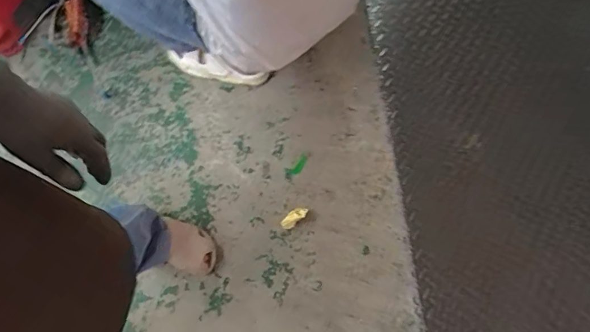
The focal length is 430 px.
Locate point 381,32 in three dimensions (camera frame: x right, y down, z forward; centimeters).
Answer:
(23.1, -35.7, 115.2)

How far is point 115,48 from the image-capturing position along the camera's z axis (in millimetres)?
1179

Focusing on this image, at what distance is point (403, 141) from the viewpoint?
3.557ft

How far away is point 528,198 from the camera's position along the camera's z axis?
107.9cm

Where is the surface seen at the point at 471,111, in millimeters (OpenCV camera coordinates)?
(482, -150, 1176)

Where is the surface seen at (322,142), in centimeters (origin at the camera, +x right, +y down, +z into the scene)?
(7.0, -5.9, 109.0)

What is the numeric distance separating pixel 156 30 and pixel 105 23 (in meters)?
0.367

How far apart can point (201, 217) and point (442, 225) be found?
0.590 meters

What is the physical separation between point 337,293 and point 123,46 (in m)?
0.876

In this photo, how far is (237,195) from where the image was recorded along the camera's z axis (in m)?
1.088

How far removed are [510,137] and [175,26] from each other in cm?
86.0

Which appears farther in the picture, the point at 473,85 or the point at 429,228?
the point at 473,85

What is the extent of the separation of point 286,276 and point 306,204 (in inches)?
7.12

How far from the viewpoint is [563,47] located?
1.002 m

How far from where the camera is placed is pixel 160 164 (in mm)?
1098

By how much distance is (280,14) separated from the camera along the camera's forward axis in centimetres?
91.0

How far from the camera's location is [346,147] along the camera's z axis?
1.099 meters

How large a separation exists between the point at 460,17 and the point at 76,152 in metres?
0.992

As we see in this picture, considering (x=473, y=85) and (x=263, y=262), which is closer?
(x=263, y=262)

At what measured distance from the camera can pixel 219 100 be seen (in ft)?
3.873
